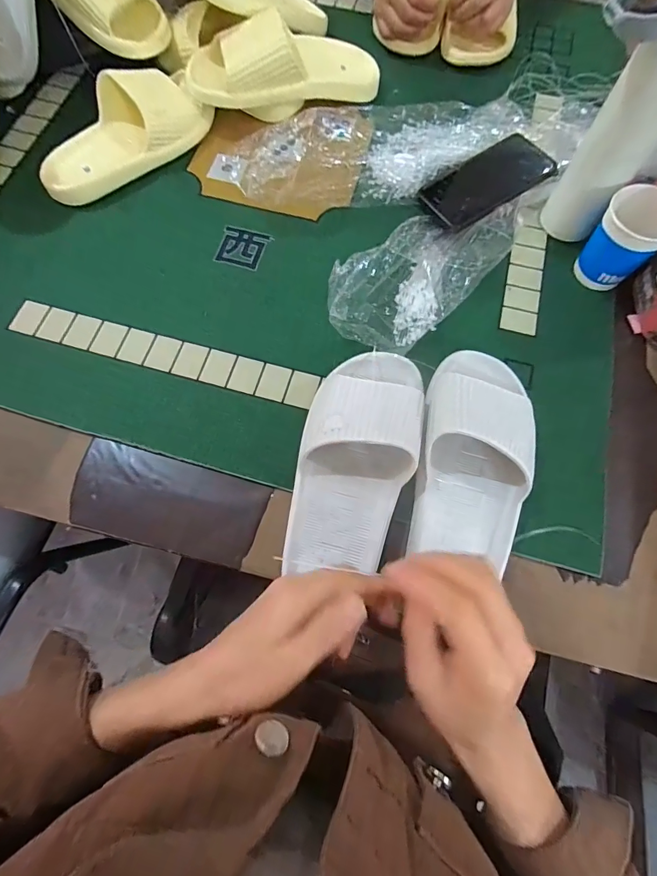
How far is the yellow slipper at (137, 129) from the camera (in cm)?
48.7
